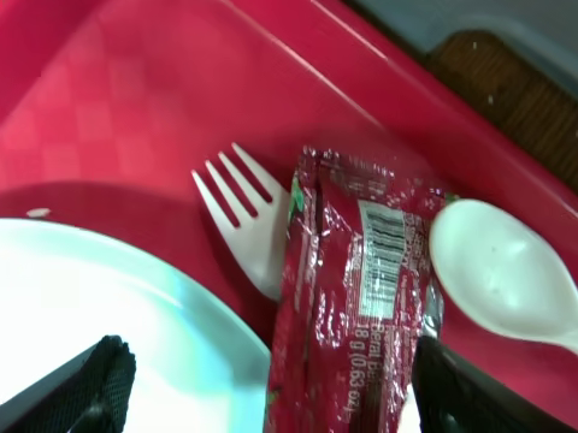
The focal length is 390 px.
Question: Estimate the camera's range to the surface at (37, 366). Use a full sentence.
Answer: The surface at (37, 366) has a depth from the camera of 5 inches.

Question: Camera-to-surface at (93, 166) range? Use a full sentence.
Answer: In camera coordinates, the surface at (93, 166) has a depth of 5 inches.

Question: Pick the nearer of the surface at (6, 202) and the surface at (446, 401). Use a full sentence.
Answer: Of the surface at (6, 202) and the surface at (446, 401), the camera is closer to the surface at (446, 401).

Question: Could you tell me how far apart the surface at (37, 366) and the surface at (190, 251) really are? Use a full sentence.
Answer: A string stretched from the surface at (37, 366) to the surface at (190, 251) would measure 2 inches.

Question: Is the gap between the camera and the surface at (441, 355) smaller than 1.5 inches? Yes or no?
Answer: no

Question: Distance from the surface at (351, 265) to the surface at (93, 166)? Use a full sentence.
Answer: The distance of the surface at (93, 166) from the surface at (351, 265) is about 3 inches.

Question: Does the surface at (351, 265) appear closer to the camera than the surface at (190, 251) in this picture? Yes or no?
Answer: yes

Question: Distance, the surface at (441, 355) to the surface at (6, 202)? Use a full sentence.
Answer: Measured in 3D, the distance from the surface at (441, 355) to the surface at (6, 202) is 5 inches.

